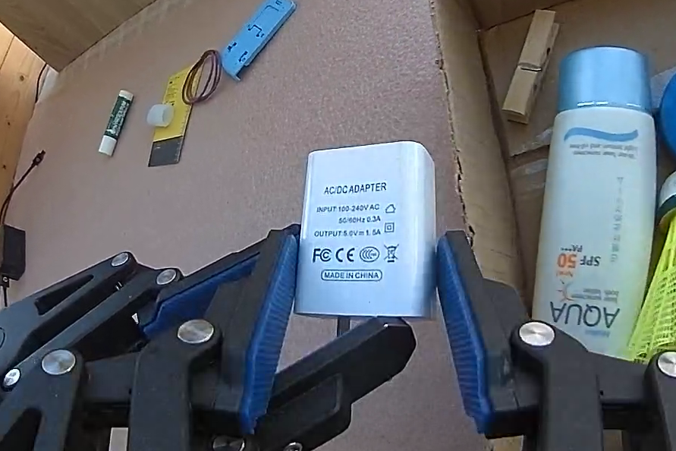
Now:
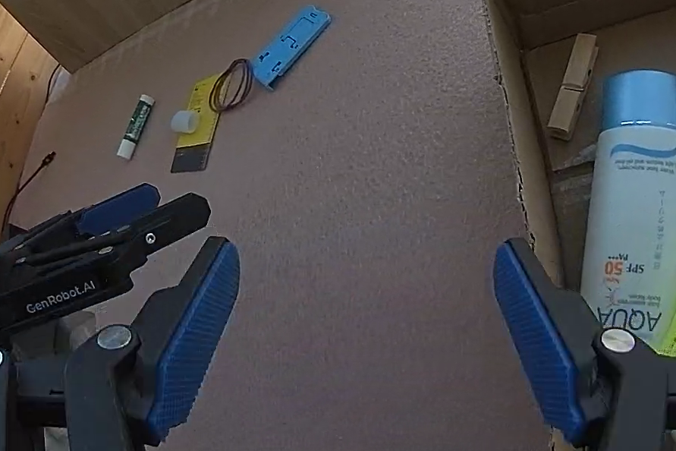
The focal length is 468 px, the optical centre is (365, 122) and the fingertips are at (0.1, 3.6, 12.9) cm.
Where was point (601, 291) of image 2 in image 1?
[553, 286]
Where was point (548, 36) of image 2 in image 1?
[506, 14]
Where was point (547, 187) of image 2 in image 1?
[504, 174]
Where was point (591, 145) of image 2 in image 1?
[548, 128]
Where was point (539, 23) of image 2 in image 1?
[496, 1]
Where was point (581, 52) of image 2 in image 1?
[539, 29]
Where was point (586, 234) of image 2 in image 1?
[540, 224]
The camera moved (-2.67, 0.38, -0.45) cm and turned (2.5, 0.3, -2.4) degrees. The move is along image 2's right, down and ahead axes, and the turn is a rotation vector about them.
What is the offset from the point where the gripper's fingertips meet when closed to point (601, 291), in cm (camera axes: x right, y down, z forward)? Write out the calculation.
Match in image 1: (553, 286)
Lens distortion: too large to triangulate
Depth: about 16.2 cm
Right of the camera: about 9.5 cm
Down from the camera: about 6.8 cm
From the fingertips = (right, down, depth) - fingertips = (9.5, 6.8, 16.2) - (0.1, 3.6, 12.9) = (9.4, 3.2, 3.3) cm
Between the fingers? no
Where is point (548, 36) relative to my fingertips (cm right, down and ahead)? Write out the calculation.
Match in image 1: (506, 14)
Lens distortion: too large to triangulate
Depth: about 25.1 cm
Right of the camera: about 10.5 cm
Down from the camera: about -4.9 cm
From the fingertips = (right, down, depth) - fingertips = (10.5, -4.9, 25.1) - (0.1, 3.6, 12.9) = (10.4, -8.5, 12.2) cm
Between the fingers? no
